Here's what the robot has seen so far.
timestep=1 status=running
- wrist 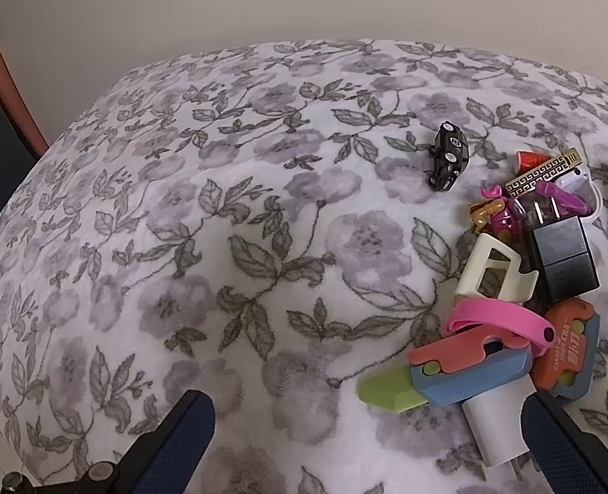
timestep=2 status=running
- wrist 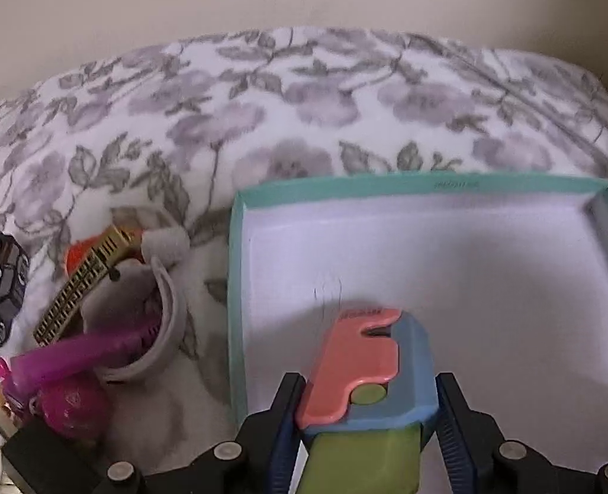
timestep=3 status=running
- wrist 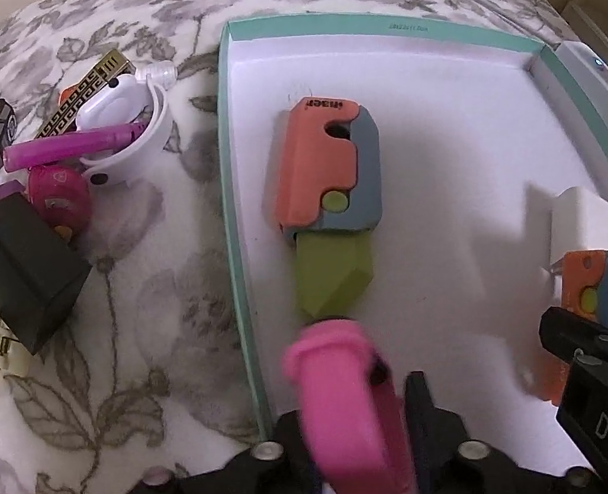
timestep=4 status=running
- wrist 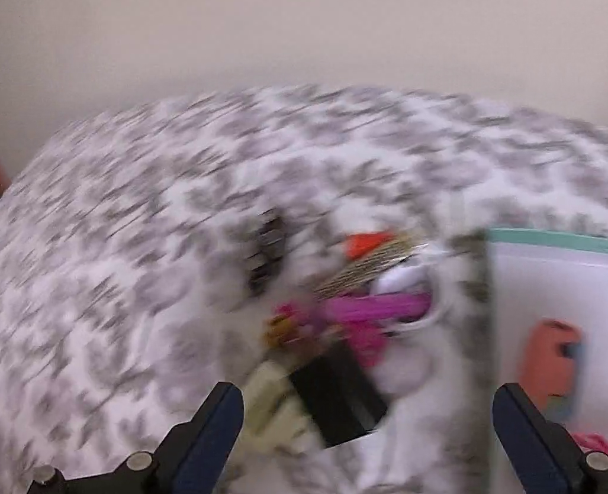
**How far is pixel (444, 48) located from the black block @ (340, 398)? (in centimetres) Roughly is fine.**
42 centimeters

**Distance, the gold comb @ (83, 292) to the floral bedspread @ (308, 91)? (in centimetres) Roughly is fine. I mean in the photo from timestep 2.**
20 centimeters

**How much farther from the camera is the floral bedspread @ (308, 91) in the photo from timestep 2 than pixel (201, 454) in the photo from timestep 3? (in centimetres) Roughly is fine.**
14 centimeters

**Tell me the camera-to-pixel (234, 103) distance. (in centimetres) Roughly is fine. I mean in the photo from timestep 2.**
26 centimeters

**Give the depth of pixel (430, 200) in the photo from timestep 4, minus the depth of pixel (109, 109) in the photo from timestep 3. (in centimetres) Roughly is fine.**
14 centimeters

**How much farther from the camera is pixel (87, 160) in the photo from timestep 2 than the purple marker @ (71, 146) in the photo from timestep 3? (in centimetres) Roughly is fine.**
10 centimeters

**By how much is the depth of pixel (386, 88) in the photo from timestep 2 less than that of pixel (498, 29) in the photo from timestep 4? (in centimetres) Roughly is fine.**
8 centimeters

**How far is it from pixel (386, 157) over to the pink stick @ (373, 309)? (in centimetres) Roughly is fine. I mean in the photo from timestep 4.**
19 centimeters

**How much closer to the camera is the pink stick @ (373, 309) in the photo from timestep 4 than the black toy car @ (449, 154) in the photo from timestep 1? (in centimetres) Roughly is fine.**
5 centimeters

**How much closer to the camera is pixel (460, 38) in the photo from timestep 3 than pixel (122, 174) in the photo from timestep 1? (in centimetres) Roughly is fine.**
22 centimeters

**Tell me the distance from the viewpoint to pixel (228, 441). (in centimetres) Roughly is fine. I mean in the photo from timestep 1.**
21 centimeters

